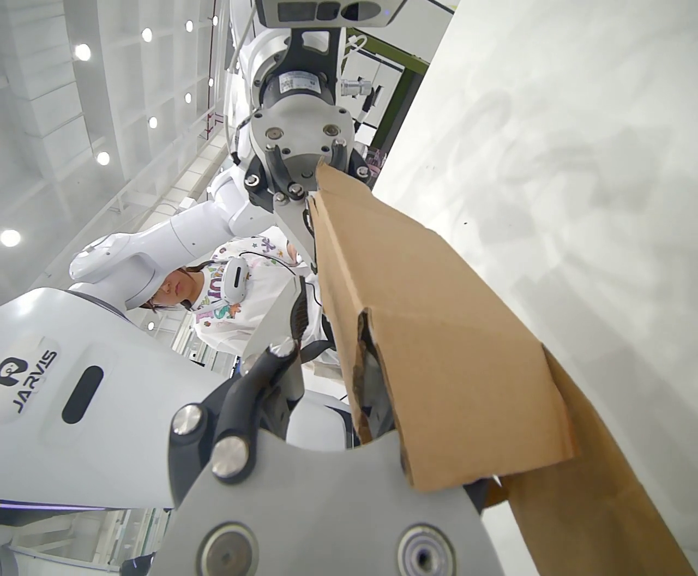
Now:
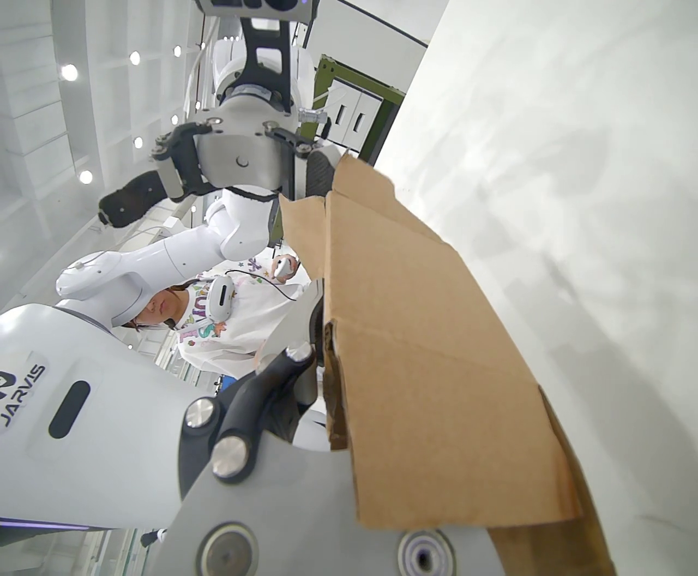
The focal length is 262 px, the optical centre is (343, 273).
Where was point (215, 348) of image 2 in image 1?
[230, 329]
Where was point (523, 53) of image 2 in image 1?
[572, 8]
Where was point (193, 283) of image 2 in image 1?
[207, 265]
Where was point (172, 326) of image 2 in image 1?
[188, 307]
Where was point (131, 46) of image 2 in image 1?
[143, 22]
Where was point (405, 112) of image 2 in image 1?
[429, 84]
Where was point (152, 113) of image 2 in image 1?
[166, 91]
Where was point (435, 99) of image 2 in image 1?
[466, 63]
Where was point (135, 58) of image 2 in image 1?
[147, 34]
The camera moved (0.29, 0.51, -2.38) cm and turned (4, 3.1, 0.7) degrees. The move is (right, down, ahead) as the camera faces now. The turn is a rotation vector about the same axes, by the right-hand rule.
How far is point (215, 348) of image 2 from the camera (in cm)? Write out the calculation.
Match in image 1: (230, 329)
Lens distortion: small
With the camera's turn undone = (230, 329) rotated by (-4, -3.1, -0.7) degrees = (211, 352)
Disparity in x = 211 − 215 = -4 px, too small to triangulate
Depth by eye ≈ 84.9 cm
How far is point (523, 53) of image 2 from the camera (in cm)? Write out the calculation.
Match in image 1: (572, 8)
Lens distortion: too large to triangulate
Depth by eye ≈ 24.4 cm
